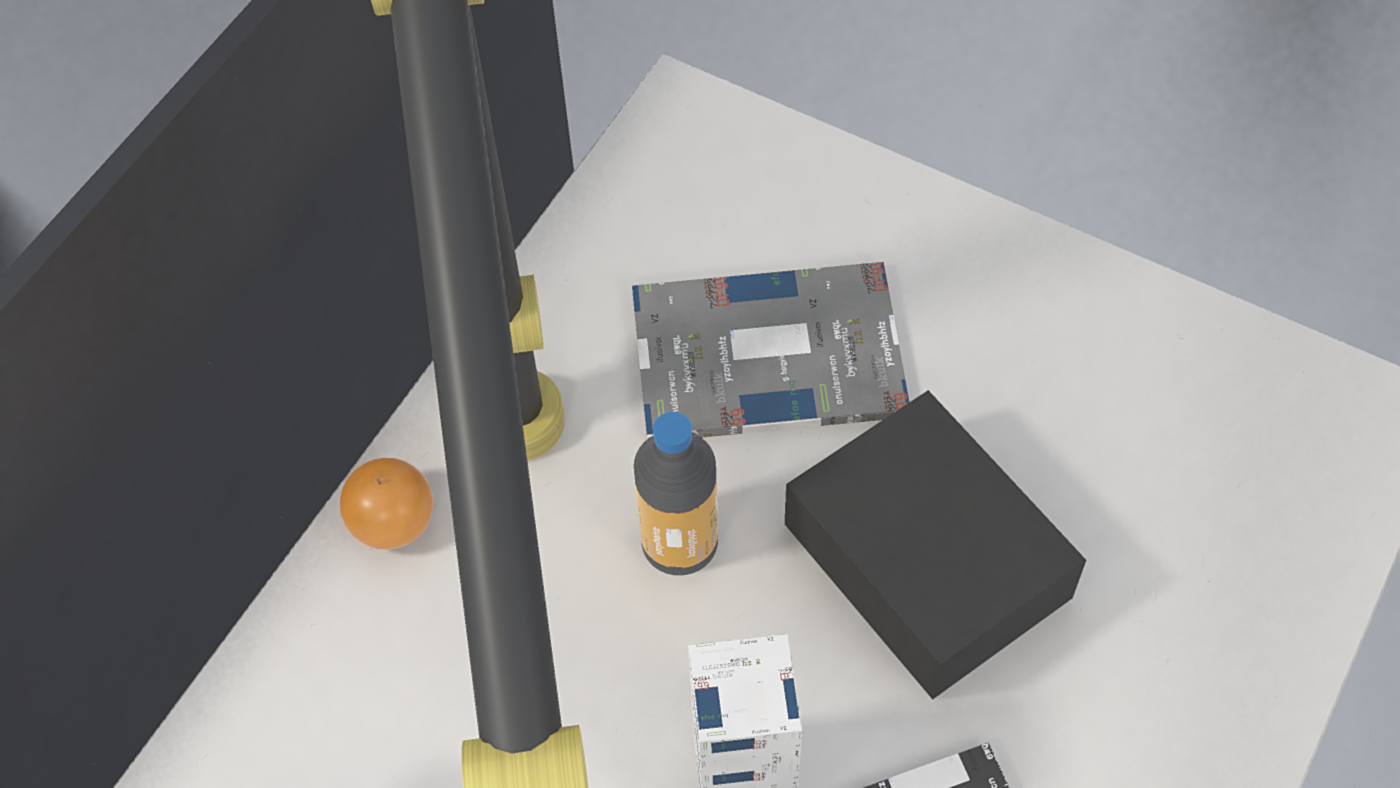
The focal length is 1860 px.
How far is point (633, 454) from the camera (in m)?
1.65
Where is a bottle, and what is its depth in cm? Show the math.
Pixel: (676, 497)
Edge pixels: (636, 495), (716, 492)
Size in pixels = √((716 - 636)² + (495 - 492)²) = 80 px
Real size ≈ 6.5 cm
Depth = focal length × real size / size in pixels = 1860 × 6.5 / 80 = 151.1 cm
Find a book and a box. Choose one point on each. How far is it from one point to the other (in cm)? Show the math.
Book: at (770, 350), depth ≈ 168.6 cm
Box: at (932, 542), depth ≈ 151.4 cm
Difference across the image ≈ 20.3 cm
Depth difference = 168.6 - 151.4 = 17.2 cm
Straight-line distance = √(difference across the image² + depth difference²) = √(20.3² + 17.2²) = 26.6 cm
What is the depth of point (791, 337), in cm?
169.2
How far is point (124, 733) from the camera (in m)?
1.78
